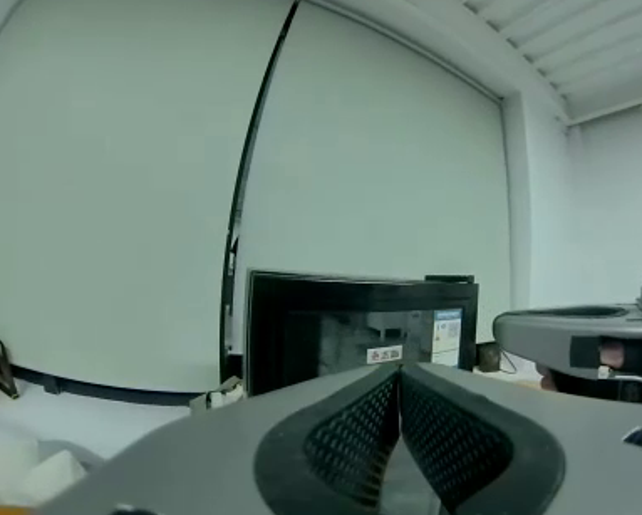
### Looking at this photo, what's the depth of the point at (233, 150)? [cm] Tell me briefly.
The camera depth at the point at (233, 150) is 103.4 centimeters.

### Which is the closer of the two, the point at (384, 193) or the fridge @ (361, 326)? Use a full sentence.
Depth-wise, of the point at (384, 193) and the fridge @ (361, 326), the nearer is the fridge @ (361, 326).

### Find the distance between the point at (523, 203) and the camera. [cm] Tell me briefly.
The point at (523, 203) sits 134.7 centimeters from the camera.

